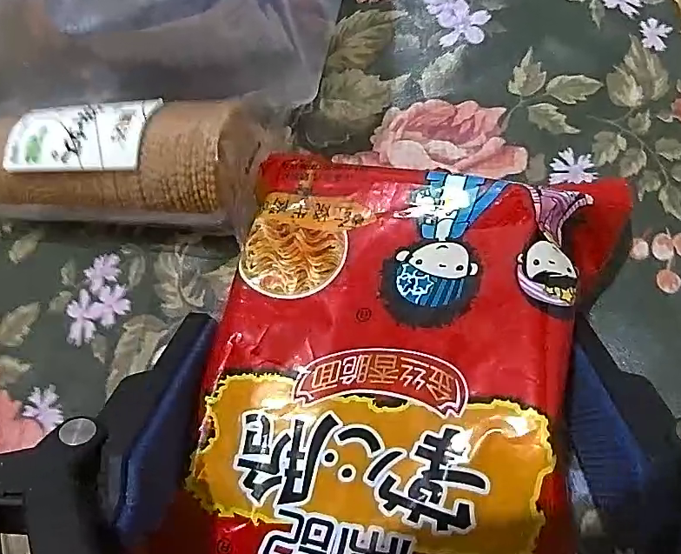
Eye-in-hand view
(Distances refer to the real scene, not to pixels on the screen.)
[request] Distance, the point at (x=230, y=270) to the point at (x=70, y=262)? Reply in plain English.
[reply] roughly 58 millimeters
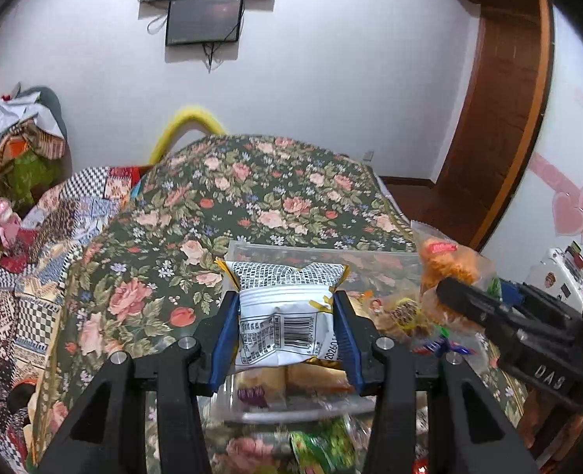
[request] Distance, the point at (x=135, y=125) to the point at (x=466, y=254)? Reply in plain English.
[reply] roughly 1568 millimeters
